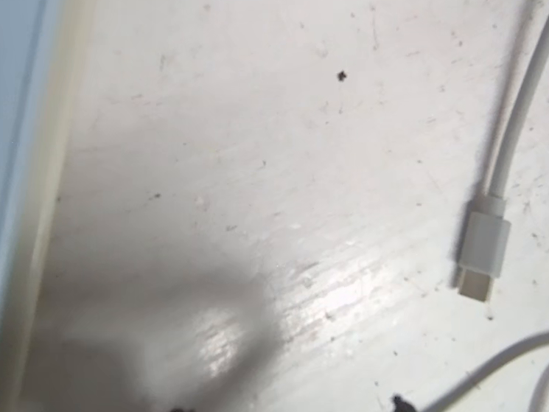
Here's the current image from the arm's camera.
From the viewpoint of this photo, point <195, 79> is 10.8 centimeters away.
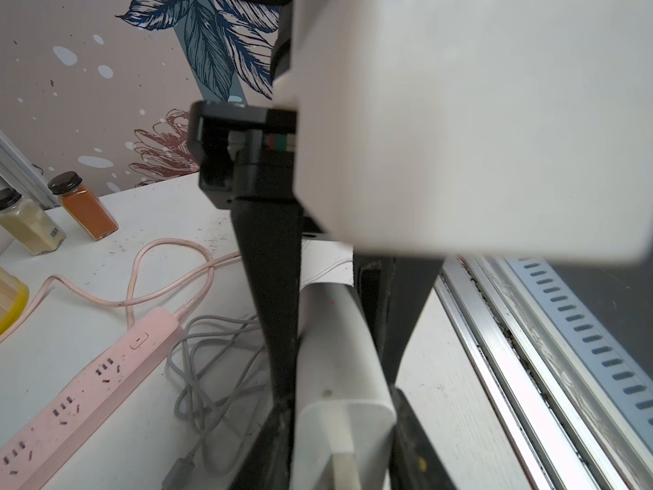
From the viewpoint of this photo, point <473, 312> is 32.4 centimeters away.
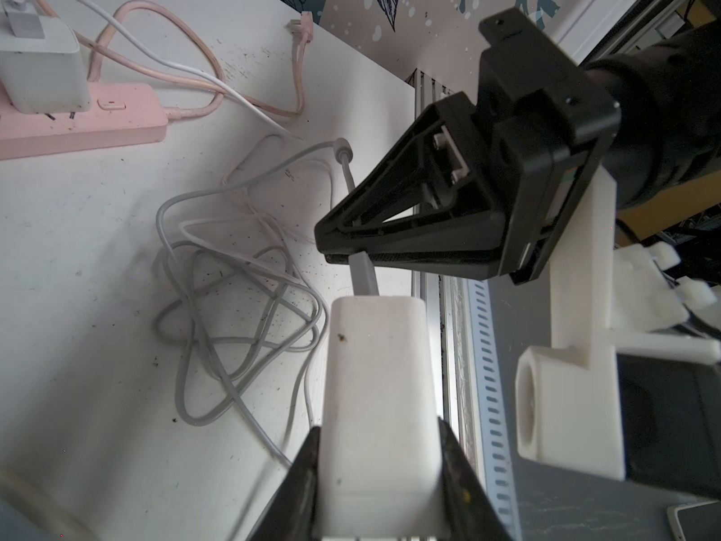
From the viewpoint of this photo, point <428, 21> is 58.9 centimeters away.
